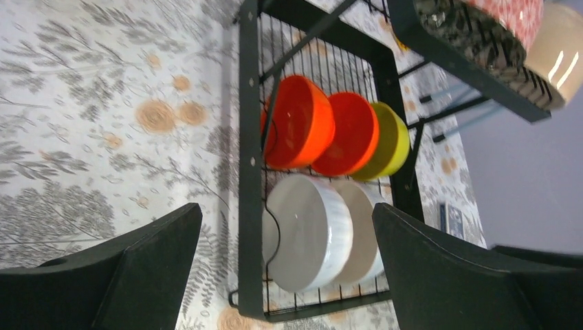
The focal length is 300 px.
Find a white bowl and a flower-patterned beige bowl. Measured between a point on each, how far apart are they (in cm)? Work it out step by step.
White bowl: pixel (306, 205), depth: about 28.8 cm
Flower-patterned beige bowl: pixel (553, 62), depth: about 25.9 cm
Difference in the image plane: about 25.4 cm
Depth difference = 28.8 - 25.9 = 2.9 cm
Total distance = sqrt(difference in the image plane^2 + depth difference^2) = sqrt(25.4^2 + 2.9^2) = 25.6 cm
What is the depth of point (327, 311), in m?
0.314
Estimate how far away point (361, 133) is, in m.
0.357
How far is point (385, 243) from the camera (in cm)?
13.1
